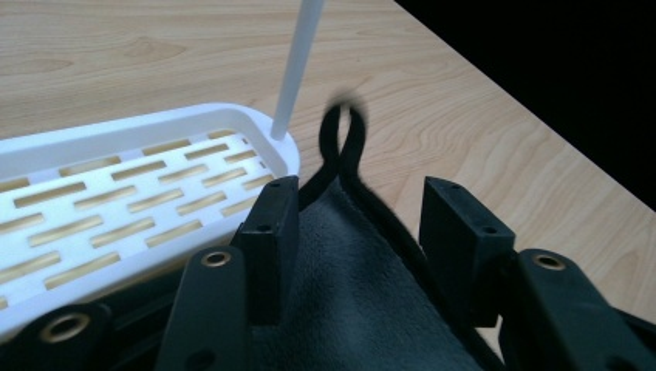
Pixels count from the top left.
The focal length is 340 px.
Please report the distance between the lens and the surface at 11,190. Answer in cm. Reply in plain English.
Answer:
The surface at 11,190 has a depth from the camera of 12.4 centimeters.
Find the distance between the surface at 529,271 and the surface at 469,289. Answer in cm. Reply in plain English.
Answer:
The segment joining the surface at 529,271 and the surface at 469,289 has a length of 1.6 centimeters.
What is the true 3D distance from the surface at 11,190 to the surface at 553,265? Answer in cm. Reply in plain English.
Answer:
The direct distance between the surface at 11,190 and the surface at 553,265 works out to 17.4 centimeters.
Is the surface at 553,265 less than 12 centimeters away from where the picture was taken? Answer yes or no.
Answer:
yes
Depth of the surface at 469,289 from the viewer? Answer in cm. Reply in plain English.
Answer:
The surface at 469,289 appears at a camera distance of 7.7 centimeters.
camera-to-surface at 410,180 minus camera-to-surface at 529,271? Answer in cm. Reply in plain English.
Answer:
The distance from the camera to the surface at 410,180 exceeds that to the surface at 529,271 by 15.6 centimeters.
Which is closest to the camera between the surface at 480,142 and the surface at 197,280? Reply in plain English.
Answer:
Comparing how far the surface at 480,142 and the surface at 197,280 are from the camera, the nearer is the surface at 197,280.
